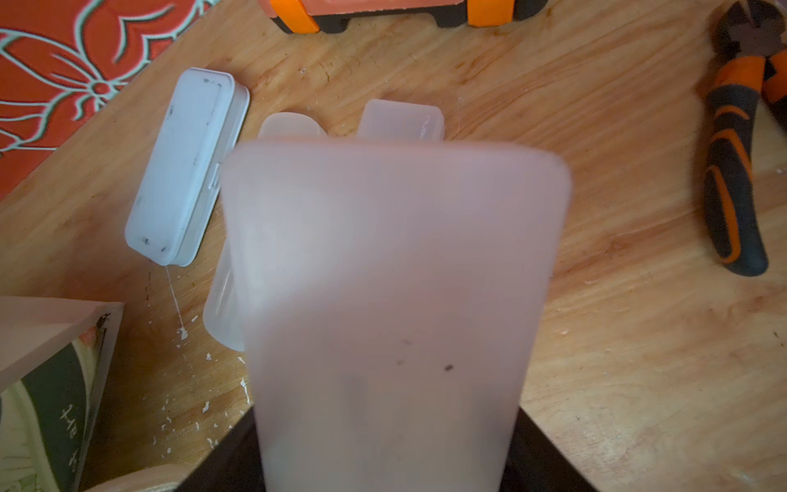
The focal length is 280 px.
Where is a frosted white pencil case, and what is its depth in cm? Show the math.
Pixel: (209, 105)
Edge pixels: (153, 261), (220, 72)
Span in the image = √((220 - 153)² + (261 - 72)²) = 201 px
Actual span ≈ 20.2 cm
Depth = focal length × actual span / span in the image = 280 × 20.2 / 201 = 28.1 cm
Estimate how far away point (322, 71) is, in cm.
29.0
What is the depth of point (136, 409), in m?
0.311
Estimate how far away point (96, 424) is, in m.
0.329
